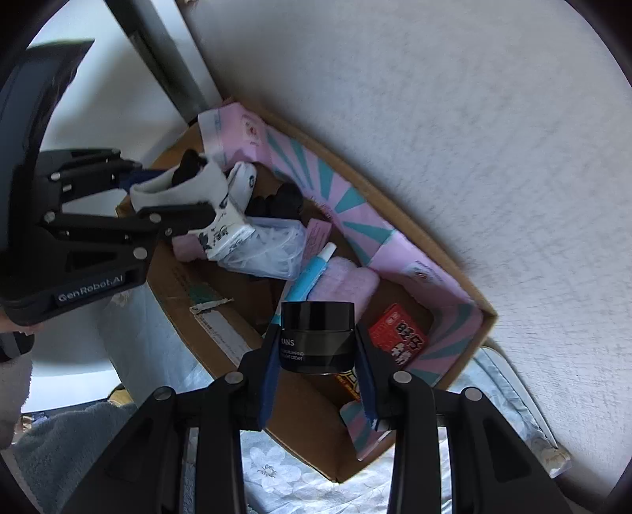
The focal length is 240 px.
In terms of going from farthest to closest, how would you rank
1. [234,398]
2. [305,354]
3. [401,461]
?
1. [305,354]
2. [234,398]
3. [401,461]

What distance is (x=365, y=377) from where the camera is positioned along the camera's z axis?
0.263 feet

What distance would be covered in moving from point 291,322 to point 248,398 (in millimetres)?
41

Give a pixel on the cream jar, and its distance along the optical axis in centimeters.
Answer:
(318,336), 9.5 centimeters

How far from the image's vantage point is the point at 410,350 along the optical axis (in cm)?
19.2

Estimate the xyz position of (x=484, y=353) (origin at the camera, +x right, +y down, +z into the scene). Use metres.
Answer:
(0.198, 0.102, 0.222)

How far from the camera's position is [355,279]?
8.23 inches

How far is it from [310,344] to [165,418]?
0.062m

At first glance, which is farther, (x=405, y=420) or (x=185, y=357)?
(x=185, y=357)

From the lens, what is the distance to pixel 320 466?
119 mm

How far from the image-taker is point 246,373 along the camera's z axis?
0.077m

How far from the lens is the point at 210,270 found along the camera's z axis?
0.254 m

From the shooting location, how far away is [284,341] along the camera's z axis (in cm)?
10.0

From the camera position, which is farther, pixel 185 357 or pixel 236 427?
pixel 185 357

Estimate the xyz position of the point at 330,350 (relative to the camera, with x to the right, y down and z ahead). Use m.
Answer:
(0.006, 0.034, 0.095)

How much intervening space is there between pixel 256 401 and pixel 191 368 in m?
0.256

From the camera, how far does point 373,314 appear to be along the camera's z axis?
9.15 inches
